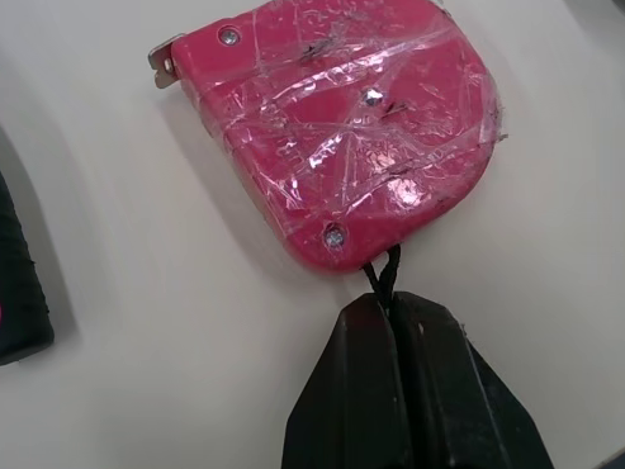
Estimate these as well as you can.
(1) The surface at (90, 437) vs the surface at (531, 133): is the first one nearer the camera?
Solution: Yes
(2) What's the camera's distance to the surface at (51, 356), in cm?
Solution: Around 10.5 cm
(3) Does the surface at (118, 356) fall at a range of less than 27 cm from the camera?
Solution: Yes
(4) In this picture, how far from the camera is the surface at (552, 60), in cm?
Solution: Around 13.0 cm
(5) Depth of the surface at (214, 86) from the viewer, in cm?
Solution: Around 10.0 cm
